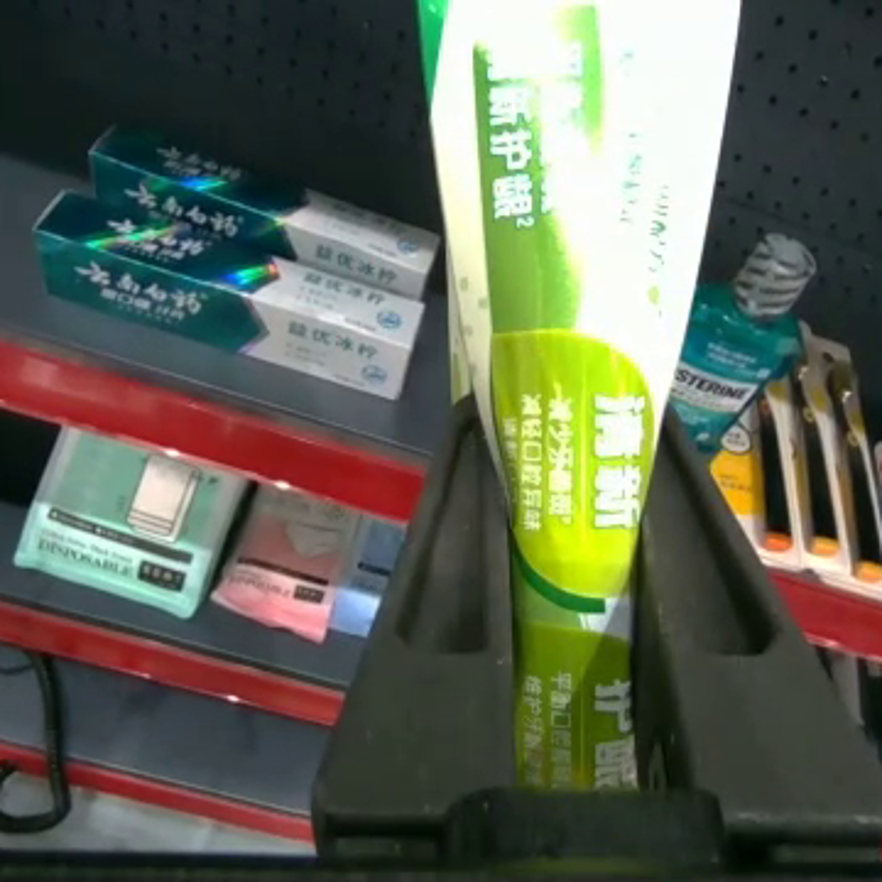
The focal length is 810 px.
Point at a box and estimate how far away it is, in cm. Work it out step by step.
Position in the image: (158, 273)
Edges: (36, 234), (411, 349)
Span in pixels = √((411 − 36)² + (349 − 234)²) = 392 px
Real span ≈ 21.3 cm
Depth = focal length × real span ÷ span in pixels = 810 × 21.3 ÷ 392 = 44.0 cm
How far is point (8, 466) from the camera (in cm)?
84.7
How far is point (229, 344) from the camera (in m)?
0.485
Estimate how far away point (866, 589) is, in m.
0.504
